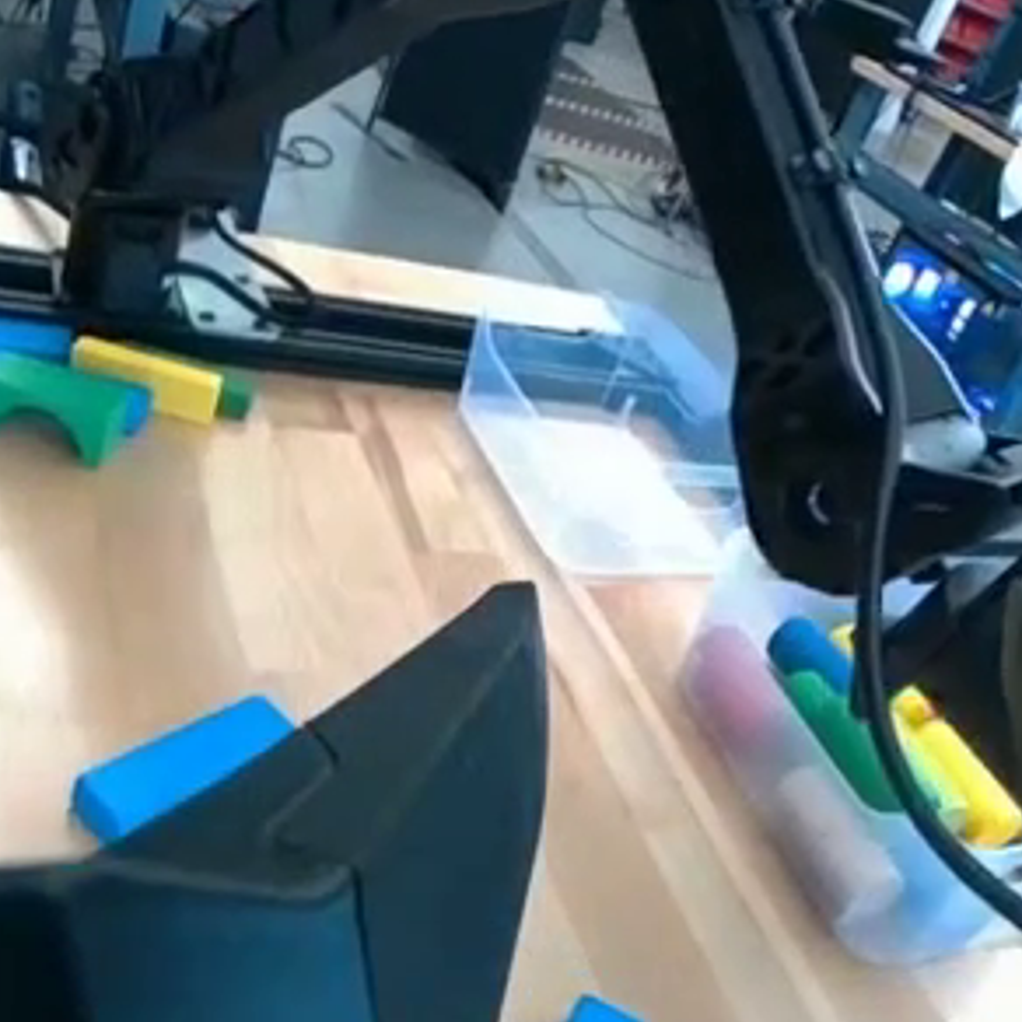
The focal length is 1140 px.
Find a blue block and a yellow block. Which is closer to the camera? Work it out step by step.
Blue block: pixel (162, 771), depth ≈ 39.3 cm
Yellow block: pixel (187, 386), depth ≈ 59.4 cm
Depths: 39.3 < 59.4
Closer: blue block
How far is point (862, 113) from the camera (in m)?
4.037
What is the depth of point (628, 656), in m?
0.578
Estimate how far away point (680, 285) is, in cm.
371.8
